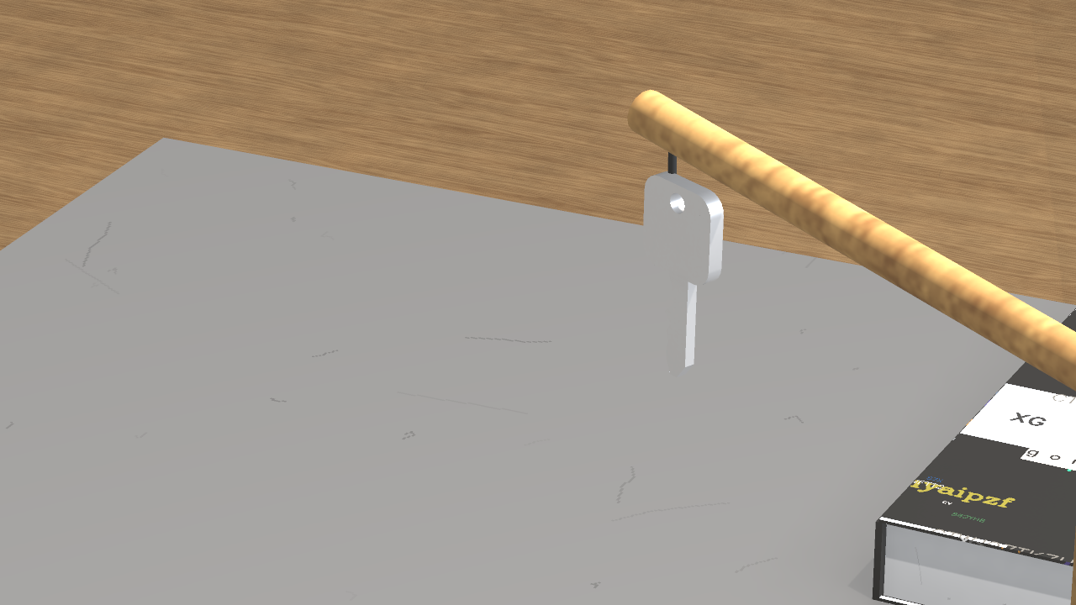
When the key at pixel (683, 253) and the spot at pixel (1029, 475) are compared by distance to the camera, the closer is the key at pixel (683, 253).
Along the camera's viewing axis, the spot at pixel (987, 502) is 1.146 m out.
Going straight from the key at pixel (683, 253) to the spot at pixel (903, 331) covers 0.535 m.
